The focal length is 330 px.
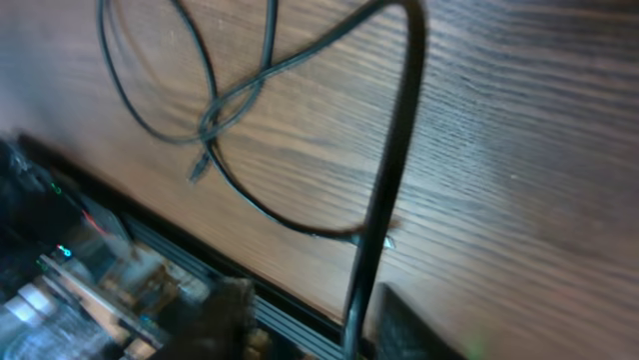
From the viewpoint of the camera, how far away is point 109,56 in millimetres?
241

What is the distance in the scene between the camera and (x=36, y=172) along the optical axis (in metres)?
0.406

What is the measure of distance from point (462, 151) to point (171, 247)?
34.6 centimetres

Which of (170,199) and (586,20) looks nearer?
(586,20)

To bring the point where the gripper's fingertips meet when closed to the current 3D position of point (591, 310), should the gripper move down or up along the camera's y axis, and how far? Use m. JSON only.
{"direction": "down", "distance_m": 0.031}

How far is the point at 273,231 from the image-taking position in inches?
10.75

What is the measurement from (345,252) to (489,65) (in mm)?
158

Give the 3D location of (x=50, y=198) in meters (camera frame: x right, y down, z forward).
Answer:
(-0.329, 0.025, 0.396)

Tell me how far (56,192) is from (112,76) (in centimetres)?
24.4

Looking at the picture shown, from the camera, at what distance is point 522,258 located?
0.161 metres

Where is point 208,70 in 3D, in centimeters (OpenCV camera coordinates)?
(-6.5, -6.5, 19.4)

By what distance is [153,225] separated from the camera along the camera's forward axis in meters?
0.382

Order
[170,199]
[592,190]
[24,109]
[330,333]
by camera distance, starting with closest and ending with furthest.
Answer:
1. [592,190]
2. [330,333]
3. [170,199]
4. [24,109]

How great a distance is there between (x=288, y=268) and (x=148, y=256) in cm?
24.2

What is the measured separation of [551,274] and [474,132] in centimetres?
8.6

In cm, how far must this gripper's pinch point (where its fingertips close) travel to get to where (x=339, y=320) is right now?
23.5

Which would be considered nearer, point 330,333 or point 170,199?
point 330,333

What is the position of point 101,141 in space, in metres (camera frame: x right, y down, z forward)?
(-0.233, -0.040, 0.348)

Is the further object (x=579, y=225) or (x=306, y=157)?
(x=306, y=157)

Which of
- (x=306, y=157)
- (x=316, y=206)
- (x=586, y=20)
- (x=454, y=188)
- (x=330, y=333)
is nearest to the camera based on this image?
(x=586, y=20)

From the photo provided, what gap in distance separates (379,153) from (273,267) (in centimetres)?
19.2

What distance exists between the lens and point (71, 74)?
29.1 centimetres

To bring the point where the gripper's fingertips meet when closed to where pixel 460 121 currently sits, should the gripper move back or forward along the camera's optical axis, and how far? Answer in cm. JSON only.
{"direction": "forward", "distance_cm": 4.2}

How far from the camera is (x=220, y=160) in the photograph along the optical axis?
250 millimetres

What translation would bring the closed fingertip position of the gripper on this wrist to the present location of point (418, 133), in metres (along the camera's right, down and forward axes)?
(0.047, -0.056, 0.055)

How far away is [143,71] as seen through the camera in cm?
23.1

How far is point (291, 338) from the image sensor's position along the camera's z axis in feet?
1.121
